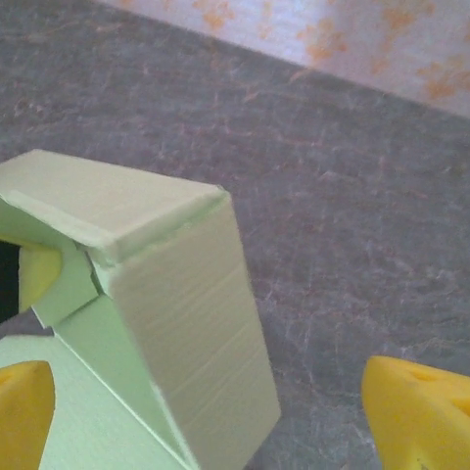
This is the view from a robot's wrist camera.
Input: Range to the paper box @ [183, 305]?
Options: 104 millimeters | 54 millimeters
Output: 104 millimeters
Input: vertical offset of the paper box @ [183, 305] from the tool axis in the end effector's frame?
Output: 9 millimeters up
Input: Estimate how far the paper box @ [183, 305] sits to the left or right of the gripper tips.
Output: 6 millimeters left
